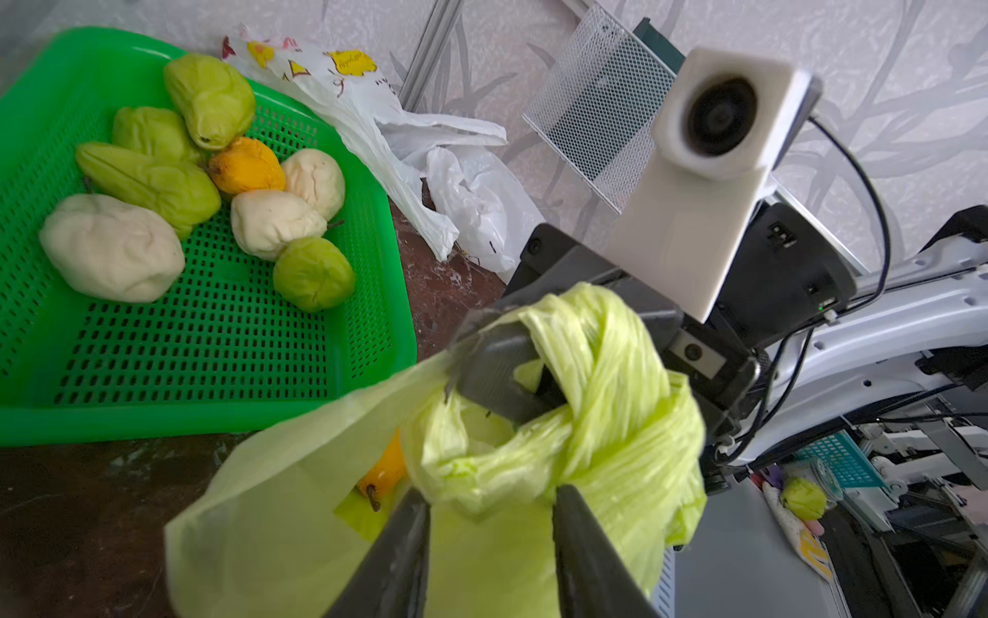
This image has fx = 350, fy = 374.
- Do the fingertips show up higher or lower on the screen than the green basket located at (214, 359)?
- In the image, the fingertips appear lower than the green basket located at (214, 359).
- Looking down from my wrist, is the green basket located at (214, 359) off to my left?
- Yes.
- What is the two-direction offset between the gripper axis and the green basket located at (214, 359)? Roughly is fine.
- The gripper should go 0.23 metres left and 0.08 metres down.
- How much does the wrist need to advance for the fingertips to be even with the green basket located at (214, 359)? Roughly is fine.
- The green basket located at (214, 359): 0.18 metres.
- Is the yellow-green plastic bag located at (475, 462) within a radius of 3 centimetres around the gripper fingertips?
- Yes.
